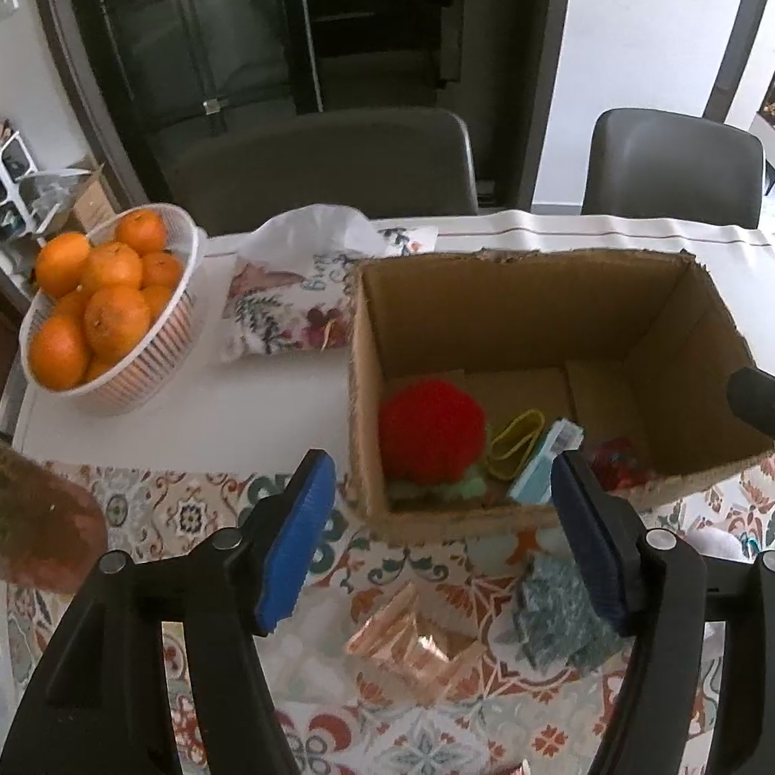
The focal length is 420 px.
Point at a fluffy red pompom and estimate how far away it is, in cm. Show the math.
Location: (430, 427)
Endpoints: (432, 379), (432, 484)
Apparent span = 484 - 379 = 105 px
Actual span ≈ 7.0 cm
Depth = focal length × actual span / apparent span = 420 × 7.0 / 105 = 28.0 cm
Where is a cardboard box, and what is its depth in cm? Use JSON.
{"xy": [628, 344], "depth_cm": 34.4}
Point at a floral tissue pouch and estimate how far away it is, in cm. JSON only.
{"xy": [274, 313], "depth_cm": 34.3}
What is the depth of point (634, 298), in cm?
28.5
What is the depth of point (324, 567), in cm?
28.2
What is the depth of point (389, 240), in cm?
37.6
